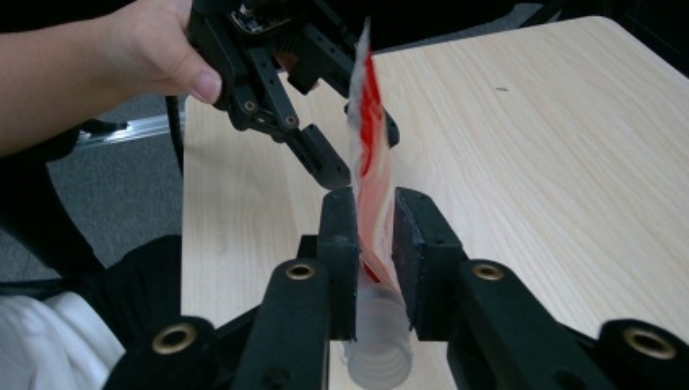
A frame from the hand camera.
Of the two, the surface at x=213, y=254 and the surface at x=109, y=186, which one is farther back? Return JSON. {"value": "surface at x=109, y=186"}
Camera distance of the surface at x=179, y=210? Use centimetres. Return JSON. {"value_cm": 106.1}
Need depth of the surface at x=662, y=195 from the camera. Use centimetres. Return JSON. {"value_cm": 33.1}
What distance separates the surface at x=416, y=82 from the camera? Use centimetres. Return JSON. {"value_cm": 43.6}
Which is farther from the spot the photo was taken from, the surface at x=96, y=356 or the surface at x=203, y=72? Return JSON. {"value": "surface at x=96, y=356"}
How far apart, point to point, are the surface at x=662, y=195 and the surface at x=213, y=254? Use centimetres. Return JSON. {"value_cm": 42.1}
